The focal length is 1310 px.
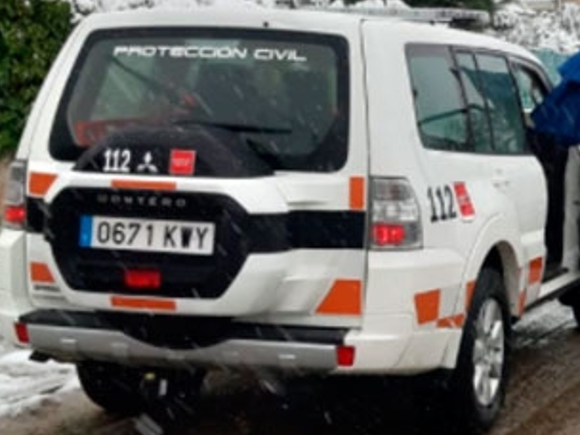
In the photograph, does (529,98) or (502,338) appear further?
(529,98)

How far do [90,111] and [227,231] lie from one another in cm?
94

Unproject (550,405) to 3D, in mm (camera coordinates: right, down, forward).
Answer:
(1284, 929, 6373)

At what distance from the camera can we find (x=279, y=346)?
4941mm

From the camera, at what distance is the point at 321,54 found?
5165 millimetres

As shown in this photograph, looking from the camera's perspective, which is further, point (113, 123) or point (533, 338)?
point (533, 338)

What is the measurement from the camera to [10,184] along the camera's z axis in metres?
5.53

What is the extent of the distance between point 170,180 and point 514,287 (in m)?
1.98

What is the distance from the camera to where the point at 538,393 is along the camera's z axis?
6609 millimetres

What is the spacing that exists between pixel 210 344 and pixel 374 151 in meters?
0.96

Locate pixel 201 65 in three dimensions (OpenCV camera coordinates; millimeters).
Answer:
(-353, -610, 5294)

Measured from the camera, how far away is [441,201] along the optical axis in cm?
528

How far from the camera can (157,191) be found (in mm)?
4939

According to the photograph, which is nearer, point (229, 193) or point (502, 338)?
point (229, 193)

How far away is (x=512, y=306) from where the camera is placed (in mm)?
6104

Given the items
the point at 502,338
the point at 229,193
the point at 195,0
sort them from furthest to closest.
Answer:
the point at 195,0 > the point at 502,338 > the point at 229,193

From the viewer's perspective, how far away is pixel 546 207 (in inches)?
266

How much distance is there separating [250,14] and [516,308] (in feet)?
6.39

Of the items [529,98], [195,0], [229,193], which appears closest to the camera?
[229,193]

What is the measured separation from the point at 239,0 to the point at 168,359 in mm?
7778

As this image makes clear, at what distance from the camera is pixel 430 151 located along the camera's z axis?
530cm

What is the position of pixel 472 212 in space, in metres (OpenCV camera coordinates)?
(0.78, -0.02, 5.54)

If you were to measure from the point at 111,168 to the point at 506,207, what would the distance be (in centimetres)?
192
